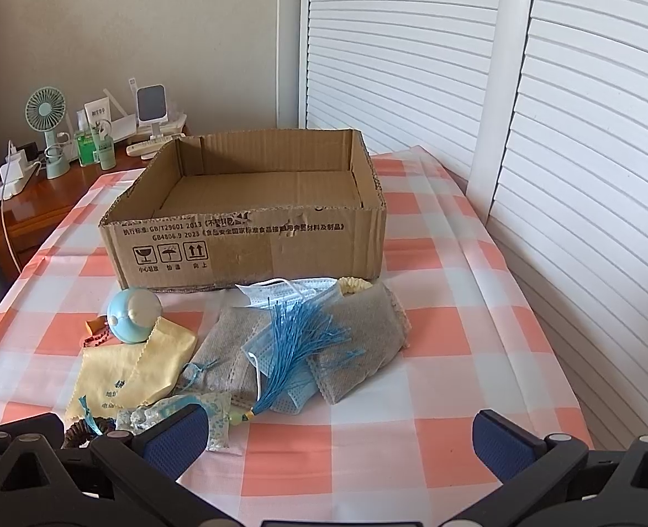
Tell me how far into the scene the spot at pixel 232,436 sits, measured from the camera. 0.251 m
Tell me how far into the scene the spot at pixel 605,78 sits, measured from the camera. 0.311 m
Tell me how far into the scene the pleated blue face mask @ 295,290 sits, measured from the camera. 0.307 m
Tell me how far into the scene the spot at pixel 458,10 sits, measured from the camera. 0.511 m
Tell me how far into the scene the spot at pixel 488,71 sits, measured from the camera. 0.501 m
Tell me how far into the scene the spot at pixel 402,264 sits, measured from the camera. 0.403 m
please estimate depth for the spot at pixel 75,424 0.230 m
